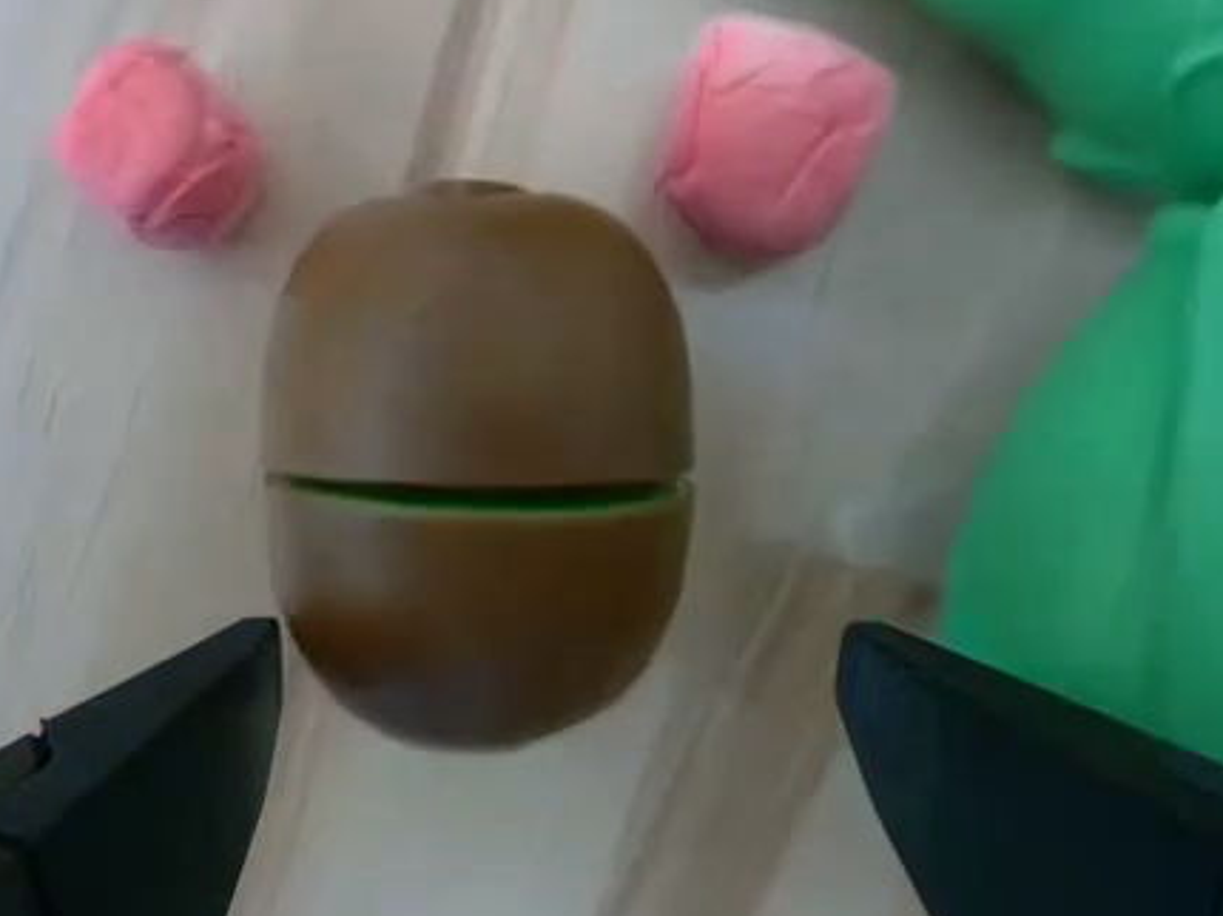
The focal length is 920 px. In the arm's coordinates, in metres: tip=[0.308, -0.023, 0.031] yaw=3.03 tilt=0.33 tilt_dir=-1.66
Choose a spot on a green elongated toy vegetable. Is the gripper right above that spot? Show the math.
Green elongated toy vegetable: at (1164, 587)
Where the gripper would land: (565, 659)
Offset right in the picture ≈ 0.070 m
Offset up in the picture ≈ 0.008 m
Picture right, in the arm's axes = (cos(yaw), sin(yaw)) = (cos(3.03), sin(3.03)) = (-0.994, 0.111)
Picture up, in the arm's axes = (-sin(yaw), cos(yaw)) = (-0.111, -0.994)
Move = offset right * picture right + offset up * picture up = 0.070 * (-0.994, 0.111) + 0.008 * (-0.111, -0.994) = (-0.070, 0.000) m
New position = tip + move = (0.308, -0.023) + (-0.070, 0.000) = (0.238, -0.023) m
Distance to move = sqrt((-0.070)^2 + 0.000^2) = 0.070 m
Lined up (within 0.02 m)? 0.070 >= 0.02, so no
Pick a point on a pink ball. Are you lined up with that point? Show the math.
Pink ball: at (786, 103)
Where the gripper would land: (565, 659)
Offset right in the picture ≈ 0.029 m
Offset up in the picture ≈ 0.070 m
Picture right, in the arm's axes = (cos(yaw), sin(yaw)) = (cos(3.03), sin(3.03)) = (-0.994, 0.111)
Picture up, in the arm's axes = (-sin(yaw), cos(yaw)) = (-0.111, -0.994)
Move = offset right * picture right + offset up * picture up = 0.029 * (-0.994, 0.111) + 0.070 * (-0.111, -0.994) = (-0.037, -0.066) m
New position = tip + move = (0.308, -0.023) + (-0.037, -0.066) = (0.271, -0.089) m
Distance to move = sqrt((-0.037)^2 + (-0.066)^2) = 0.076 m
Lined up (within 0.02 m)? 0.076 >= 0.02, so no
